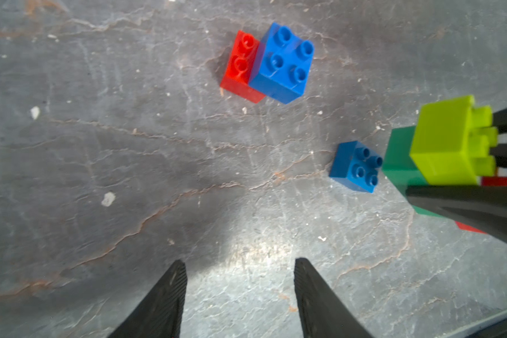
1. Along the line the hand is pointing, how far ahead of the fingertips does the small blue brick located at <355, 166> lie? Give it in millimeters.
75 mm
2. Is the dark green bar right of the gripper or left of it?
Right
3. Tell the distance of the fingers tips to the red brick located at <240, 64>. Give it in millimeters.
115 mm
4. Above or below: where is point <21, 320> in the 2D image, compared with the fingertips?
Below
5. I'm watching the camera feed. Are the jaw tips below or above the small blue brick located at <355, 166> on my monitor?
Below
